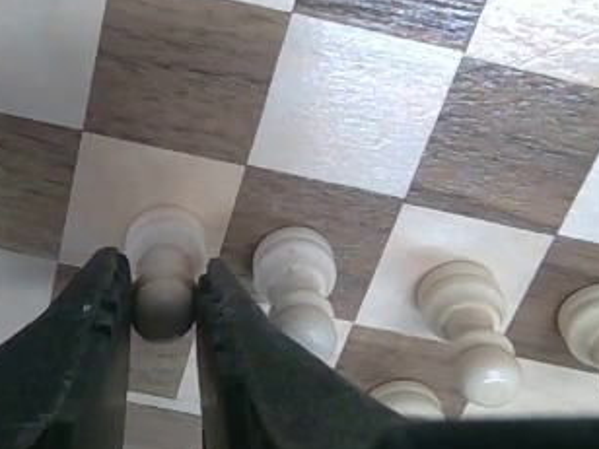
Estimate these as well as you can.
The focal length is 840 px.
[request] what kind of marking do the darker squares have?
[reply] they have a streaky brown wood grain look.
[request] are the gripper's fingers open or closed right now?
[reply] they're partly open, with a gap between the two tips where the head of a piece shows.
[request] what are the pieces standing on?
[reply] a chessboard
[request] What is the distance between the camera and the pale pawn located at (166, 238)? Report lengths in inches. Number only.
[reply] 6.0
